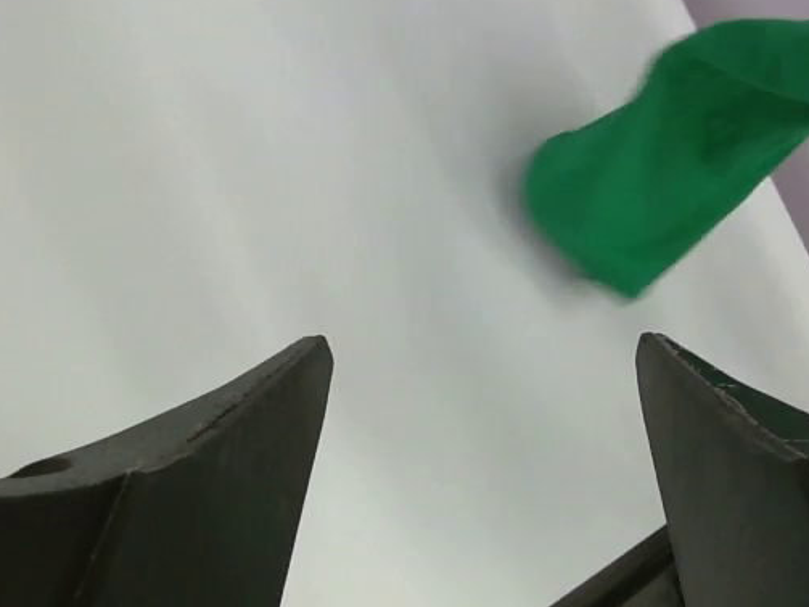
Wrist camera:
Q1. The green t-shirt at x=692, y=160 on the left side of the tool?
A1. No

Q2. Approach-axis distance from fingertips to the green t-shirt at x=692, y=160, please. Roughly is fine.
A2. Something like 11in.

